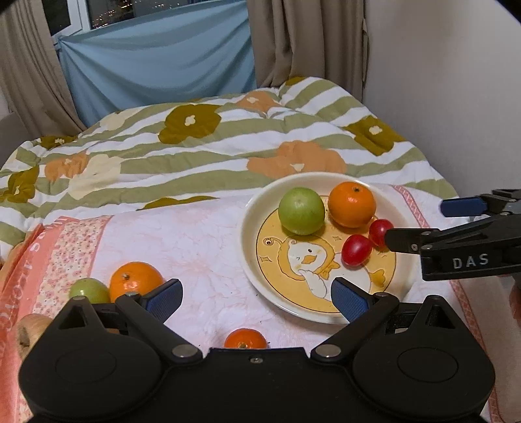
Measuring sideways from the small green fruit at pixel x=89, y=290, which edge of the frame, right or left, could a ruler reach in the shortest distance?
Left
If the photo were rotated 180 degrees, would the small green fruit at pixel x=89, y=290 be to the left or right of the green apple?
Right
